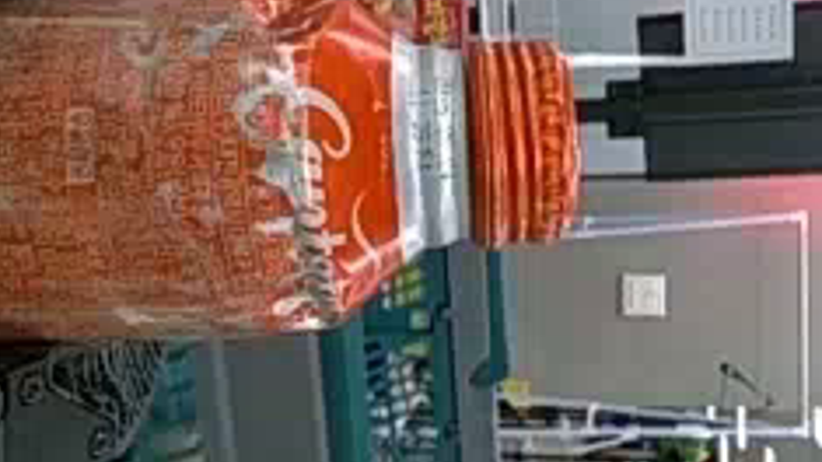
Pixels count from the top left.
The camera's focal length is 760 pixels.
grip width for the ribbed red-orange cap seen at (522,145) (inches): 0.7
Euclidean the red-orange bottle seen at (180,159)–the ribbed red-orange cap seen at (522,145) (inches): 2.2
